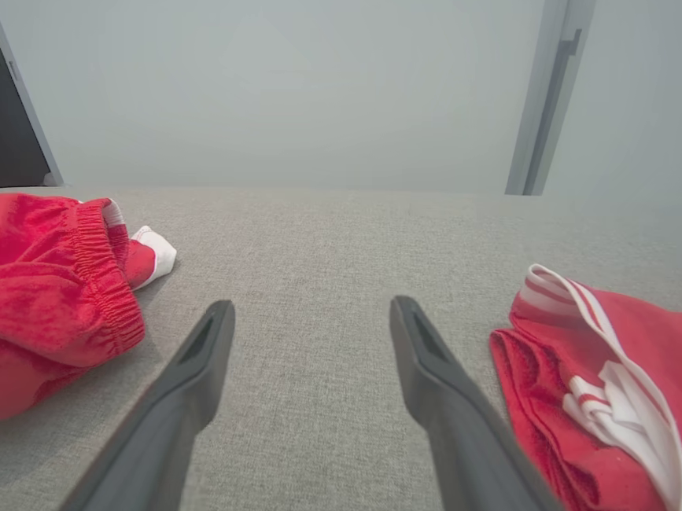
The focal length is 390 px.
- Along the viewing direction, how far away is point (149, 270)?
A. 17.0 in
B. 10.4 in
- B. 10.4 in
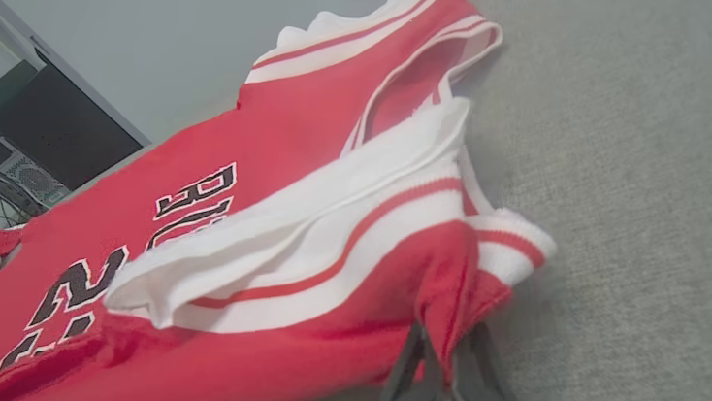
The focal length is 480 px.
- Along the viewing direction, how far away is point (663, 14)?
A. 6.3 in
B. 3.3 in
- A. 6.3 in
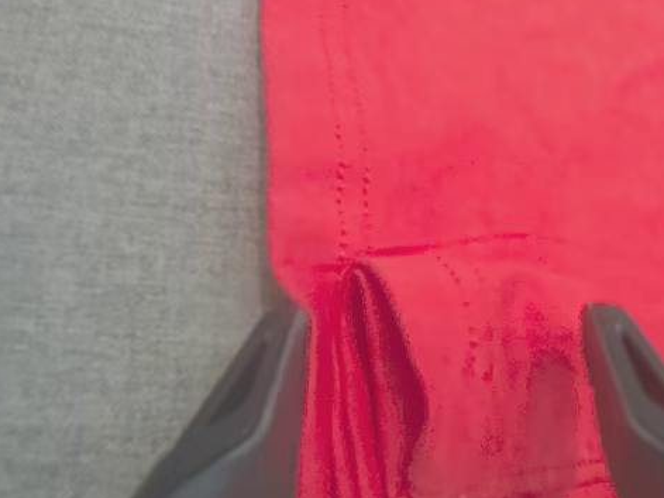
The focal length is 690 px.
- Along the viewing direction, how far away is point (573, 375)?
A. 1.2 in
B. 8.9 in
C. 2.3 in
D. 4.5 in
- D. 4.5 in
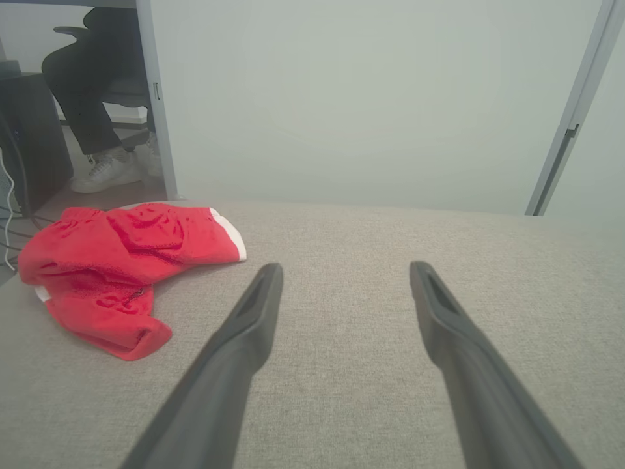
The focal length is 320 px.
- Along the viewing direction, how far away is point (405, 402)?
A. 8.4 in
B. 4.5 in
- A. 8.4 in
